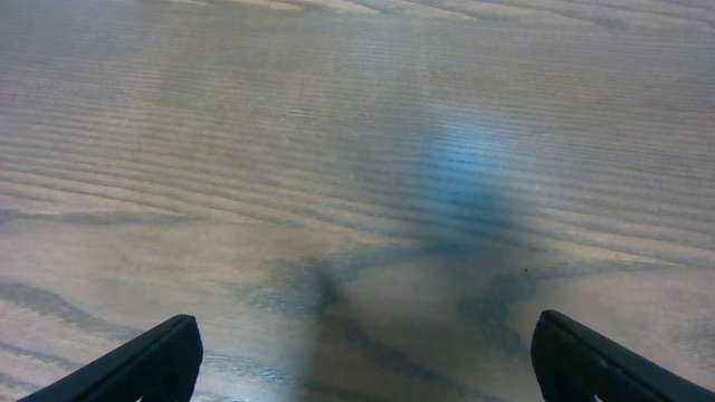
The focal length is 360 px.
(1) how far is the spot at pixel (131, 89) from the spot at pixel (212, 143) in real life
Use cm.
Solution: About 8.3 cm.
(2) Out of the spot at pixel (131, 89) and the spot at pixel (78, 376), which is closer in?
Solution: The spot at pixel (78, 376).
(3) I'd like to know the distance between the spot at pixel (78, 376) and the spot at pixel (283, 63). Use cm.
Solution: About 23.4 cm.
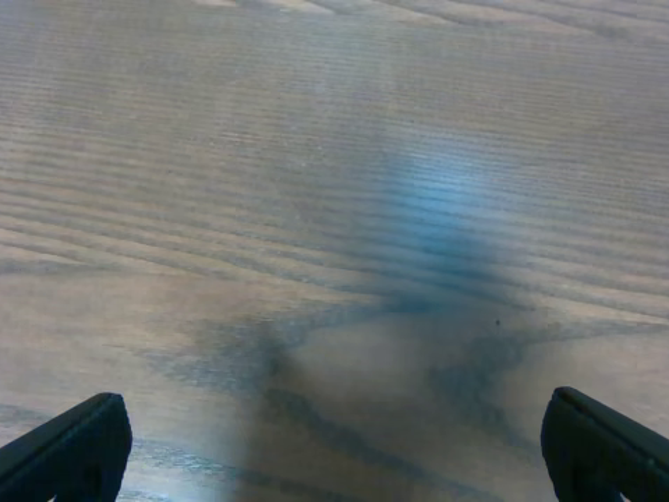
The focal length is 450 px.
(4) how far is the spot at pixel (429, 297) from the spot at pixel (477, 145) in real life
Use cm.
Solution: About 8.8 cm.
(5) Out of the spot at pixel (354, 162) and the spot at pixel (350, 342), which is closer in?
Solution: The spot at pixel (350, 342).
(6) I'd like to know the distance between the spot at pixel (13, 148) and the spot at pixel (374, 405). Use cm.
Solution: About 22.2 cm.
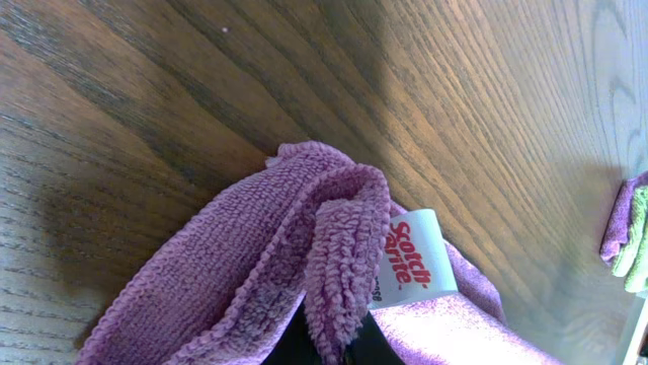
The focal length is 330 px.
(7) how far is the spot at pixel (603, 192) from the spot at pixel (615, 233) in real life
Use cm.
Solution: About 8.2 cm.
(8) Out of the spot at pixel (314, 210) and the spot at pixel (488, 209), which is closer in?
Solution: The spot at pixel (314, 210).
(9) I'd like to know the distance between the spot at pixel (314, 210) and the spot at pixel (501, 69). Use cm.
Solution: About 15.7 cm.
